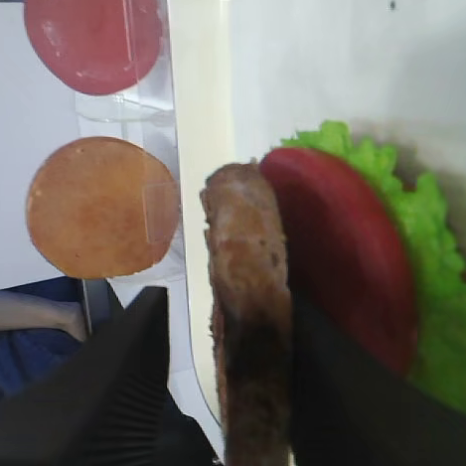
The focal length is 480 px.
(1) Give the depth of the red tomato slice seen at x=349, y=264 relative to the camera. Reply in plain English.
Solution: Estimated at 12.2 centimeters.
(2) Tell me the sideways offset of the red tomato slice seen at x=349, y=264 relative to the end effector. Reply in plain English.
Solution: Probably 3.1 centimeters right.
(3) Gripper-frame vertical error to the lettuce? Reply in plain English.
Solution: Around 0.4 centimeters down, I think.
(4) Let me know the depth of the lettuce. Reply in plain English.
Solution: About 10.9 centimeters.
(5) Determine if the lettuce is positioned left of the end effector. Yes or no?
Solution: no
